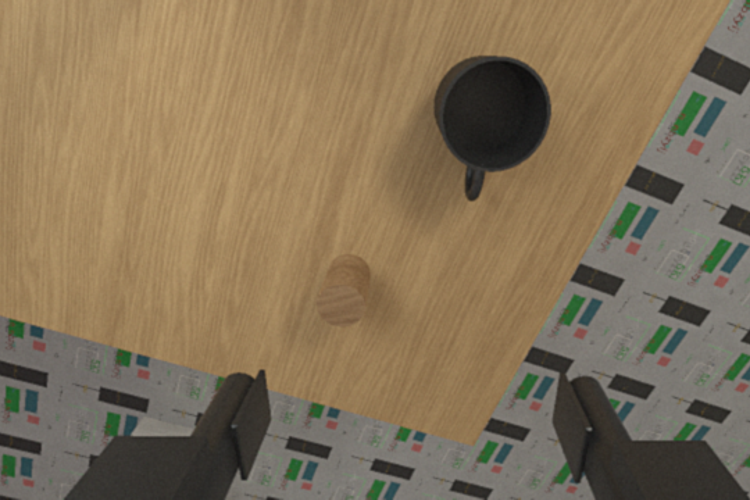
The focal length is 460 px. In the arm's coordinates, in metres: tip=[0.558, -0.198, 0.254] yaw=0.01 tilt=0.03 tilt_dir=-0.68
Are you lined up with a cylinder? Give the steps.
Cylinder: at (345, 290)
Where the gripper would land: (407, 156)
Gap right in the image ≈ -0.060 m
Gap up in the image ≈ -0.115 m
Image right, in the arm's axes = (cos(yaw), sin(yaw)) = (cos(0.01), sin(0.01)) = (1.000, 0.010)
Image up, in the arm's axes = (-sin(yaw), cos(yaw)) = (-0.010, 1.000)
Move = gap right × image right + gap up × image up = -0.060 × (1.000, 0.010) + (-0.115) × (-0.010, 1.000) = (-0.059, -0.116) m
Goal = tip + move = (0.558, -0.198) + (-0.059, -0.116) = (0.499, -0.314) m
Length of the move = √((-0.059)² + (-0.116)²) = 0.130 m
Lined up (within 0.02 m)? 0.130 ≥ 0.02, so no
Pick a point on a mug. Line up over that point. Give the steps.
Mug: at (490, 115)
Where the gripper would land: (407, 156)
Gap right in the image ≈ 0.080 m
Gap up in the image ≈ 0.041 m
Image right, in the arm's axes = (cos(yaw), sin(yaw)) = (cos(0.01), sin(0.01)) = (1.000, 0.010)
Image up, in the arm's axes = (-sin(yaw), cos(yaw)) = (-0.010, 1.000)
Move = gap right × image right + gap up × image up = 0.080 × (1.000, 0.010) + 0.041 × (-0.010, 1.000) = (0.080, 0.042) m
Goal = tip + move = (0.558, -0.198) + (0.080, 0.042) = (0.638, -0.156) m
Length of the move = √(0.080² + 0.042²) = 0.090 m
Lined up before moving (within 0.02 m)? 0.090 ≥ 0.02, so no
